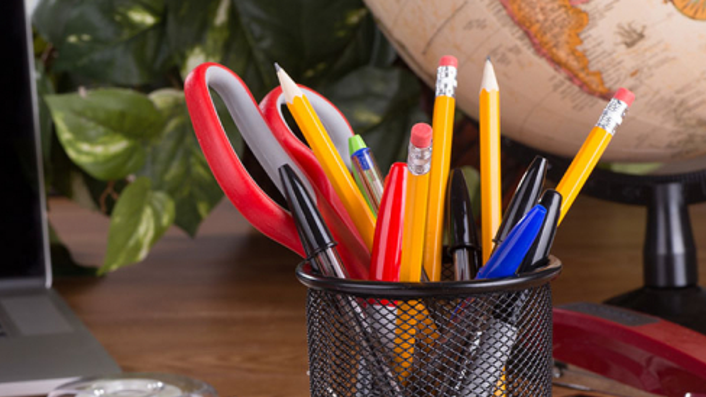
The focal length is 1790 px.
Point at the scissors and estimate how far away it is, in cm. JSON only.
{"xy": [272, 158], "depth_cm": 63.0}
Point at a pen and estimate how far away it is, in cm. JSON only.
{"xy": [373, 354], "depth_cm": 59.9}
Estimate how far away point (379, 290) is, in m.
0.59
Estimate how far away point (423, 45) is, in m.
0.89
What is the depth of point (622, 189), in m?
0.93
